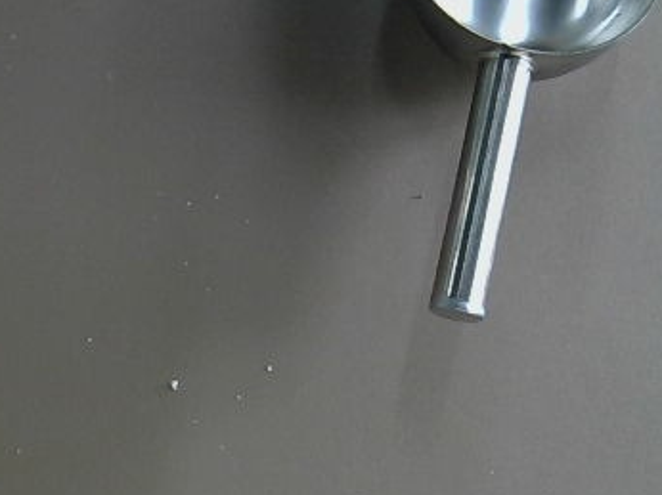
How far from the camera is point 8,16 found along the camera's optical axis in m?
0.353

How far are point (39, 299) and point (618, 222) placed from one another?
232 mm

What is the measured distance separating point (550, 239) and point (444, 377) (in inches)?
2.76

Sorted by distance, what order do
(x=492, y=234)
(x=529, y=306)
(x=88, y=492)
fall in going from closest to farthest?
(x=492, y=234) < (x=88, y=492) < (x=529, y=306)

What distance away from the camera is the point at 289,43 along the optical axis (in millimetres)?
360

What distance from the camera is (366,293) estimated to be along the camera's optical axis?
1.150 feet

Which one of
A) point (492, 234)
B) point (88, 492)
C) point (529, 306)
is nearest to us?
point (492, 234)

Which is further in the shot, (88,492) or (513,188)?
(513,188)

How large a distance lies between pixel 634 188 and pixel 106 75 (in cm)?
21.6

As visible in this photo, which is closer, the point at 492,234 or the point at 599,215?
the point at 492,234

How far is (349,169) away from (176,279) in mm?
81

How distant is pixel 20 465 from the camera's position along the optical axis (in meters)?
0.332

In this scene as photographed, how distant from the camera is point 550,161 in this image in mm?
362

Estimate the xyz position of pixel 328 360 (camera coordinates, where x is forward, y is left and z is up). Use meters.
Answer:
(0.346, 0.001, -0.044)

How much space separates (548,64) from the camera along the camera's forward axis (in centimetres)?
32.1

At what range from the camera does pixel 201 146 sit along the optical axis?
35.2cm

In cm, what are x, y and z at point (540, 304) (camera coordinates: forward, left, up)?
(35.5, -8.4, -2.3)

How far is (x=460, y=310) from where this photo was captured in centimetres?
29.6

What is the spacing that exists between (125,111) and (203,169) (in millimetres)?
38

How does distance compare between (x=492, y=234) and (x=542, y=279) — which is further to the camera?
(x=542, y=279)

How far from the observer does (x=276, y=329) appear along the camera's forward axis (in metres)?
0.346

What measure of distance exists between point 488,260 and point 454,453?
8.8 cm

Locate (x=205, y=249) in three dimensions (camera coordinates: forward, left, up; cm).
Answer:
(34.8, 4.9, -0.1)
